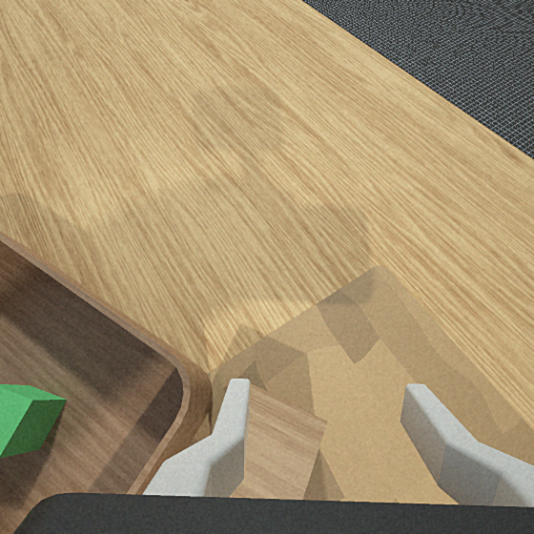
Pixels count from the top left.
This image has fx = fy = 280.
### Estimate the straight-line distance from the gripper tips to the block at (26, 418).
8.6 inches

### Is the separation between point (448, 323) and the tool tip below 6.1 inches?
no

### Left of the end effector or right of it, where's the cube at (278, 448)?
left

### What's the lateral misalignment of point (102, 429) relative to the jaws?
left 6.1 inches

### Compute the lateral displacement of point (379, 342) from the center of the fingertips.
right 2.9 inches

### Forward distance along the gripper's axis, fingertips to the cube at (278, 448)?
1.6 inches

